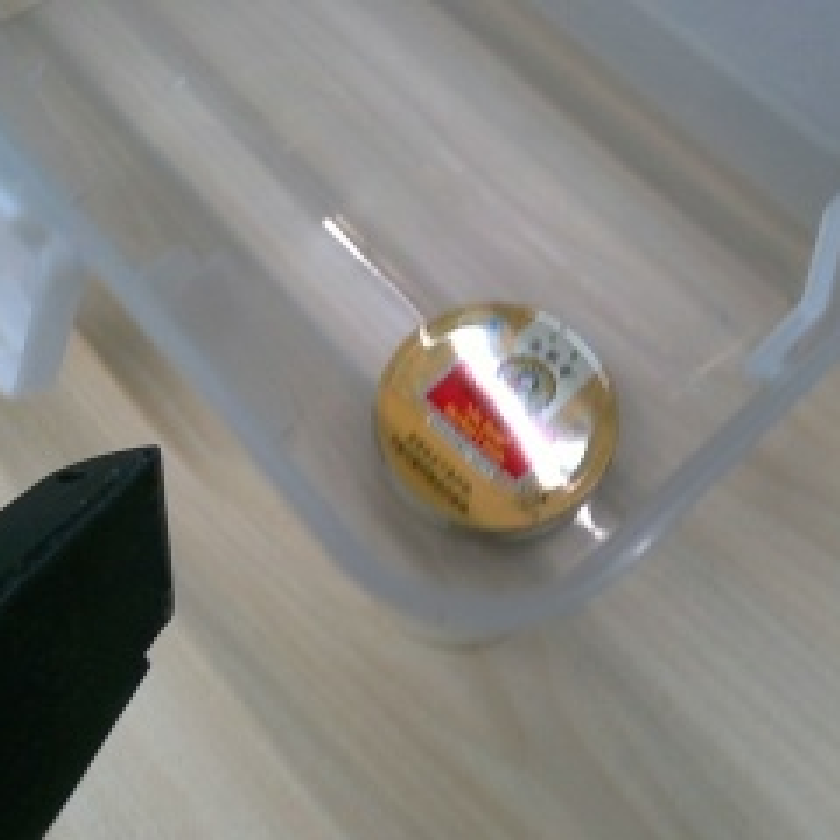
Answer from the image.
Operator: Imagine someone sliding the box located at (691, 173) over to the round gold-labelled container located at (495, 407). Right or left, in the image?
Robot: left
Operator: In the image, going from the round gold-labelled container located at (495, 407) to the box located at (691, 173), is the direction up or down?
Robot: up
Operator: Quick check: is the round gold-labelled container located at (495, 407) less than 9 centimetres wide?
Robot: yes
